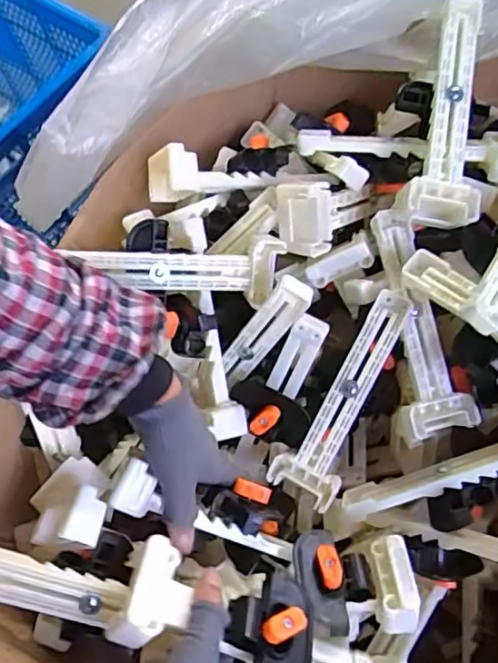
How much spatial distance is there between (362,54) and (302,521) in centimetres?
43.5

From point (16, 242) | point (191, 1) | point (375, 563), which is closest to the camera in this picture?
point (16, 242)

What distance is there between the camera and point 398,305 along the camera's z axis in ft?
1.728

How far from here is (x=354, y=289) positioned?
0.537 meters

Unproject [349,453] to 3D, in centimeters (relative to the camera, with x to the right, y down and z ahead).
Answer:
(10.2, 12.4, 60.8)

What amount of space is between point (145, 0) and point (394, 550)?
0.556 meters

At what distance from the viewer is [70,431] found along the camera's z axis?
49.8cm

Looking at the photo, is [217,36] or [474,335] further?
[217,36]

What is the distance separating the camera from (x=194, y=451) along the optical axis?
459 mm

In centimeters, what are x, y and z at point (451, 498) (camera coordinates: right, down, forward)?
(16.9, 14.0, 50.2)

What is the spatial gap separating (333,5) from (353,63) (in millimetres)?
52

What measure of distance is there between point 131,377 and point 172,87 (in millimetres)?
300

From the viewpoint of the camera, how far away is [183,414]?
0.431m

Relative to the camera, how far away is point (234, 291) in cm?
54.1

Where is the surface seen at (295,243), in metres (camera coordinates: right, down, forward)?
(0.041, -0.078, 0.535)

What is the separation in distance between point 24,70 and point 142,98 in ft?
3.080

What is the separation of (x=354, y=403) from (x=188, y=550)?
0.190 metres

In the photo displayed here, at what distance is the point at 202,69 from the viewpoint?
1.822 feet

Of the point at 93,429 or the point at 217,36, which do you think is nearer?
the point at 93,429

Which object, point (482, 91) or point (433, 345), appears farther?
point (482, 91)

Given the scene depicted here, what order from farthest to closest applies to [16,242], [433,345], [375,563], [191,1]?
[191,1]
[433,345]
[375,563]
[16,242]

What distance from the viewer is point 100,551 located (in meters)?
0.421

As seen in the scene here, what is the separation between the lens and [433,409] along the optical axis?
526 mm
